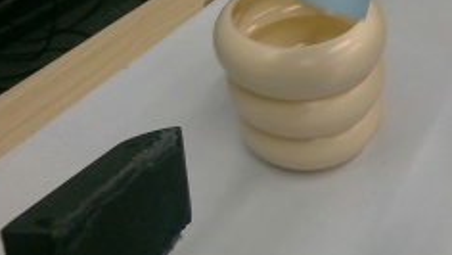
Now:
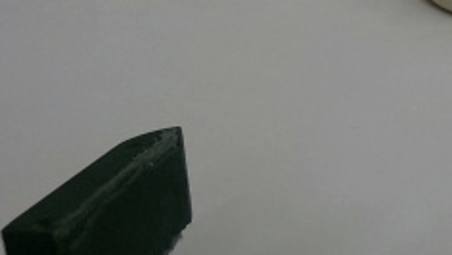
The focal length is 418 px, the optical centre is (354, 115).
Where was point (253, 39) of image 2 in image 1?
out of view
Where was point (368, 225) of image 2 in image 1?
out of view
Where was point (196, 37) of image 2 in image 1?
out of view
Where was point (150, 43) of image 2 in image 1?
out of view
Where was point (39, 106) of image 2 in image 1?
out of view
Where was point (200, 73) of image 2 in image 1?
out of view
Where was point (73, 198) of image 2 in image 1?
on the gripper
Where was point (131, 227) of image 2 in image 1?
on the gripper
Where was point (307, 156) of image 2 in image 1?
out of view
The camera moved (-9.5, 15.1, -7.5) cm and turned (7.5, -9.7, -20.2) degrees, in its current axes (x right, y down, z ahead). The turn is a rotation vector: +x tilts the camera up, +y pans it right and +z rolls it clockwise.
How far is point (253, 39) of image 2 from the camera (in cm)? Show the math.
Same point in image 1: out of view, so can't triangulate
Depth ≈ 28.6 cm
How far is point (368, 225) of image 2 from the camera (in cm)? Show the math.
Same point in image 1: out of view, so can't triangulate
Depth ≈ 18.4 cm
